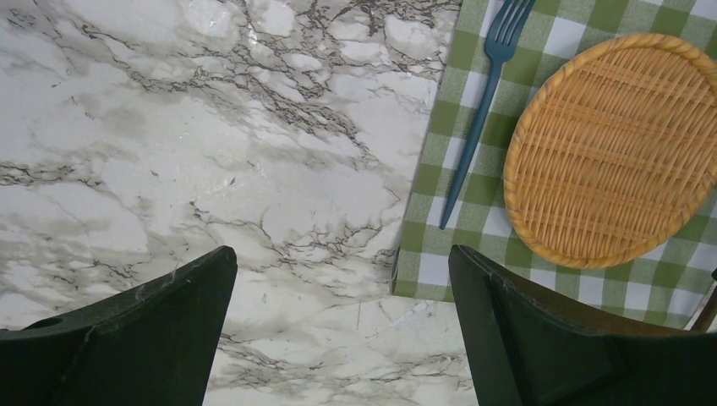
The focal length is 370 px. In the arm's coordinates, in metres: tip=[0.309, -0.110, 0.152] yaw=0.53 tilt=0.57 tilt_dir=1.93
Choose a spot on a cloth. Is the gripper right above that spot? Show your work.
Cloth: at (650, 289)
Spot straight below the gripper: (330, 177)
Gap right in the picture ≈ 0.293 m
Gap up in the picture ≈ -0.111 m
Picture right, in the arm's axes = (cos(yaw), sin(yaw)) = (cos(0.53), sin(0.53)) = (0.863, 0.506)
Picture up, in the arm's axes = (-sin(yaw), cos(yaw)) = (-0.506, 0.863)
Move = gap right × picture right + gap up × picture up = 0.293 × (0.863, 0.506) + (-0.111) × (-0.506, 0.863) = (0.309, 0.052) m
New position = tip + move = (0.309, -0.110) + (0.309, 0.052) = (0.618, -0.058) m
Length of the move = √(0.309² + 0.052²) = 0.313 m
Lined up (within 0.02 m)? 0.313 ≥ 0.02, so no
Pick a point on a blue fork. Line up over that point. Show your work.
Blue fork: at (509, 21)
Spot straight below the gripper: (330, 177)
Gap right in the picture ≈ 0.125 m
Gap up in the picture ≈ 0.109 m
Picture right, in the arm's axes = (cos(yaw), sin(yaw)) = (cos(0.53), sin(0.53)) = (0.863, 0.506)
Picture up, in the arm's axes = (-sin(yaw), cos(yaw)) = (-0.506, 0.863)
Move = gap right × picture right + gap up × picture up = 0.125 × (0.863, 0.506) + 0.109 × (-0.506, 0.863) = (0.053, 0.157) m
New position = tip + move = (0.309, -0.110) + (0.053, 0.157) = (0.362, 0.047) m
Length of the move = √(0.053² + 0.157²) = 0.166 m
Lined up before the move (within 0.02 m)? 0.166 ≥ 0.02, so no
